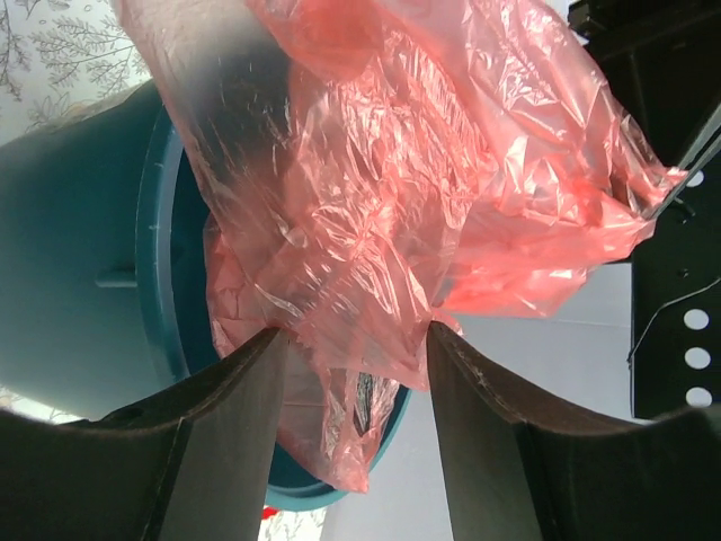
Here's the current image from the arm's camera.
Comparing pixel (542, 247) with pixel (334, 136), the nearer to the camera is pixel (334, 136).
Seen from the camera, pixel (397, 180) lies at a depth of 143 mm.
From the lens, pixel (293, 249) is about 138 mm away.
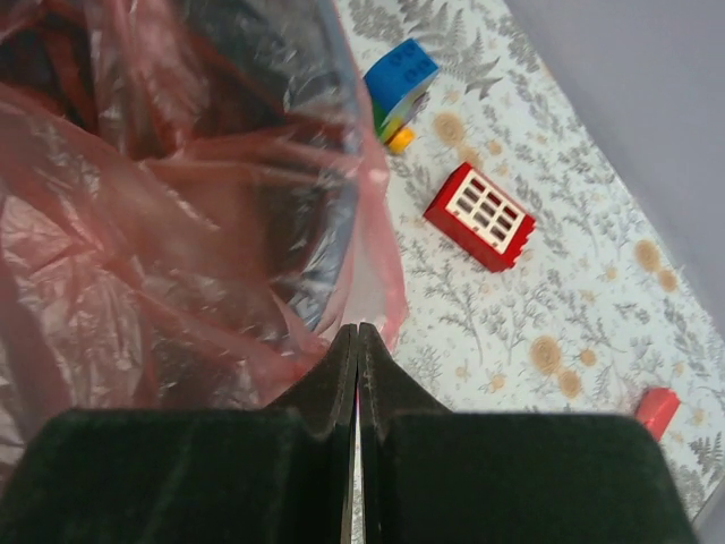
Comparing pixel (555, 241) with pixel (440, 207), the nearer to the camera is pixel (440, 207).
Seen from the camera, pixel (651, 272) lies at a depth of 535 mm.
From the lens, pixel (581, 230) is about 514 mm away.
